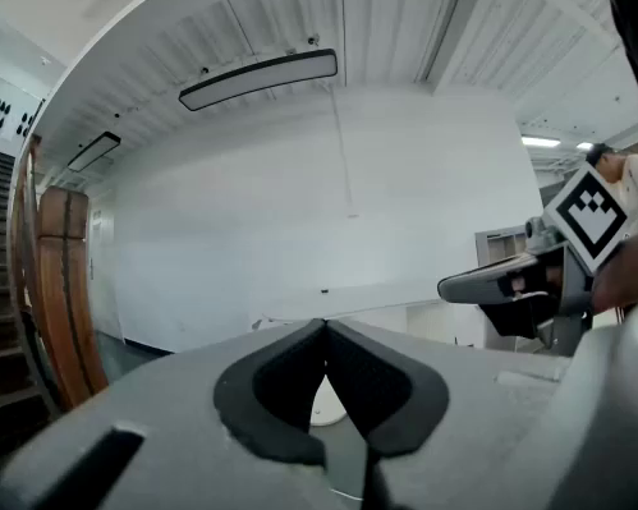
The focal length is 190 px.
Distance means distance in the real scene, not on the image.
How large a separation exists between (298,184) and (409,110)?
1.275 m

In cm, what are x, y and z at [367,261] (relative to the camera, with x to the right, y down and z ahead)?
(37.4, 5.4, 147.2)

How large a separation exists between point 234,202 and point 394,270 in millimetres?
1482

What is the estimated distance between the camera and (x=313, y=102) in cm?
150.7

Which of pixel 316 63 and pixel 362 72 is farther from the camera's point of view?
pixel 362 72

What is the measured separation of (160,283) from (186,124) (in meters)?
1.823

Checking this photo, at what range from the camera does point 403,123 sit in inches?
55.06

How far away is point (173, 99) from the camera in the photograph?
4.111 ft

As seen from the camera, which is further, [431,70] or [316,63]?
[431,70]

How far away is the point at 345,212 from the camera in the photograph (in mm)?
1488

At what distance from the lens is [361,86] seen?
143.9cm

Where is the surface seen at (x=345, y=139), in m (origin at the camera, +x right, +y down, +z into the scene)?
(0.234, -0.992, 1.474)

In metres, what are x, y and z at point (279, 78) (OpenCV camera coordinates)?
(-0.285, -1.205, 0.988)

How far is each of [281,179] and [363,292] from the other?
1126mm

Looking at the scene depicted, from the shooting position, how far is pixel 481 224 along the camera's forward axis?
132.9cm

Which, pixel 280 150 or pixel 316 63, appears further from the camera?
pixel 280 150

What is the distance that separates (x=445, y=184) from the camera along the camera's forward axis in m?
1.366

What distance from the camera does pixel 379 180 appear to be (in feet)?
4.741

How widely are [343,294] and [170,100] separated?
241.2cm

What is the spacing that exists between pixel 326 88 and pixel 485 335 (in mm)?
2766

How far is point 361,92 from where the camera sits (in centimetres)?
144.2
